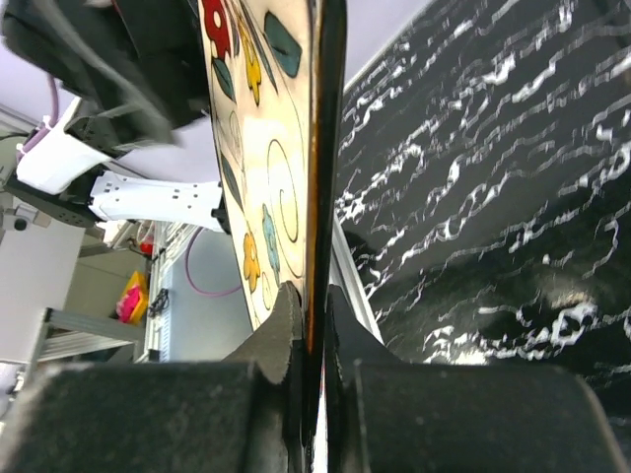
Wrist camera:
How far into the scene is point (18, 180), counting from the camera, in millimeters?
I'd say 498 millimeters.
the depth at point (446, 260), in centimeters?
Close to 43.4 centimeters.
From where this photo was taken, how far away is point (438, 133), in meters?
Roughly 0.512 meters from the viewpoint.
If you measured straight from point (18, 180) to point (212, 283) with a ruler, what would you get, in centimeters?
About 38.6 centimeters.
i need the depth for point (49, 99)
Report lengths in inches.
I'd say 27.6 inches.
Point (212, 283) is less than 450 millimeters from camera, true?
No.
